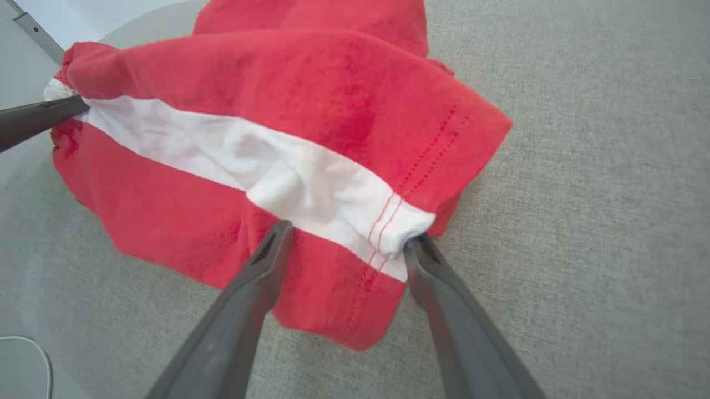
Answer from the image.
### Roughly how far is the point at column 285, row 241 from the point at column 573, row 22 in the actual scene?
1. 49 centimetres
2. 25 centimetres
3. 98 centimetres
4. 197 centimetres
2.

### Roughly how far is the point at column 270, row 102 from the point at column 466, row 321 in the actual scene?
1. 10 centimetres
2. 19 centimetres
1.

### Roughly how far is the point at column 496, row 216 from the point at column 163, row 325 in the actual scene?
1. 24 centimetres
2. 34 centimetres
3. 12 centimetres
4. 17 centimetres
4.

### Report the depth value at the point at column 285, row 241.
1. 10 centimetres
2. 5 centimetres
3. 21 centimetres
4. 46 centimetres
1.

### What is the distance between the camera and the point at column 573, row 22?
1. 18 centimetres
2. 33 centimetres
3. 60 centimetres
1.

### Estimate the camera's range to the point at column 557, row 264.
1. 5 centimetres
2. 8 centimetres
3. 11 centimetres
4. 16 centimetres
3.

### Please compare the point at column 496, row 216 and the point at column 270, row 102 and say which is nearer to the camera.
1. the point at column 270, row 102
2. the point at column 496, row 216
1.

